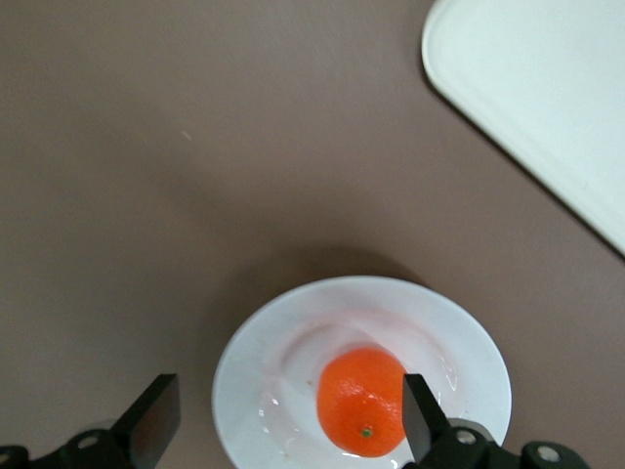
| the spot at (444, 380) camera range | 30 centimetres |
| Distance (the plate at (265, 356), the spot at (131, 215)) | 15 centimetres |
| the plate at (265, 356) camera depth | 30 centimetres |
